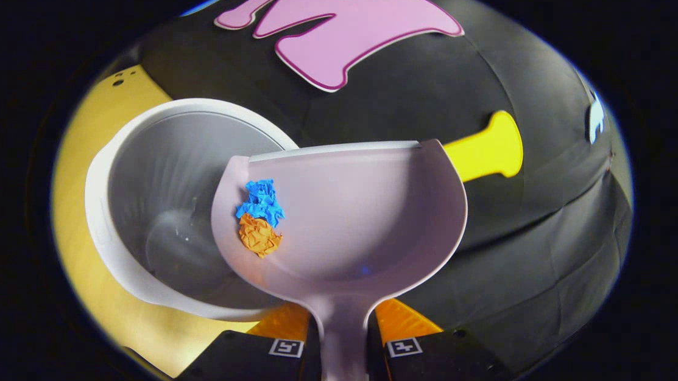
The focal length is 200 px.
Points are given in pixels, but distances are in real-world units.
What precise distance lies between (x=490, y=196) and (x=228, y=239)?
528 mm

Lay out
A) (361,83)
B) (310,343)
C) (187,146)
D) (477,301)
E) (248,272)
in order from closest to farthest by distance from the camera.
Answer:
(310,343) < (248,272) < (187,146) < (361,83) < (477,301)

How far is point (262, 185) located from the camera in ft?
0.58

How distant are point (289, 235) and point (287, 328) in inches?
3.66

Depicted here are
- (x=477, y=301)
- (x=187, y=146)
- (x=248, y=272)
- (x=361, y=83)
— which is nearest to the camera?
(x=248, y=272)

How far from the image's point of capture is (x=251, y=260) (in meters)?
0.13

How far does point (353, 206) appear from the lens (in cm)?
16.5

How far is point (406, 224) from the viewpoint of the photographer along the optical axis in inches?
6.07

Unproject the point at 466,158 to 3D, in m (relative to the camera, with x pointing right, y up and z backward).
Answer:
(0.257, 0.079, -0.329)

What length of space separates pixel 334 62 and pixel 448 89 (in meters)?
0.20

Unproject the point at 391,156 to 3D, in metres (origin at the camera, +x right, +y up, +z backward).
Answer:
(0.050, 0.037, -0.179)

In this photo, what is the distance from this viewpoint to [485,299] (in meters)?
0.50

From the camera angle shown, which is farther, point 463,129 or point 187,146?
point 463,129

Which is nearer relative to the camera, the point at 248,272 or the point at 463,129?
the point at 248,272

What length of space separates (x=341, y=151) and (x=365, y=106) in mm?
171

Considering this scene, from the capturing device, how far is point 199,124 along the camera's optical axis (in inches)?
6.43

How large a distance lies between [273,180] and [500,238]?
69.0 centimetres

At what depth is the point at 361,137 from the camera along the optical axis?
338 millimetres

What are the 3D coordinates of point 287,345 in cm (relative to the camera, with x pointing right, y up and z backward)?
(-2.3, -7.4, -5.5)

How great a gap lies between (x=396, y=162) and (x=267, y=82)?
0.918ft

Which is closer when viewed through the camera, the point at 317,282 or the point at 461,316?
the point at 317,282

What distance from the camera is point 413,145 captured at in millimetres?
179

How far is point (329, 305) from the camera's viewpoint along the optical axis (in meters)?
0.10
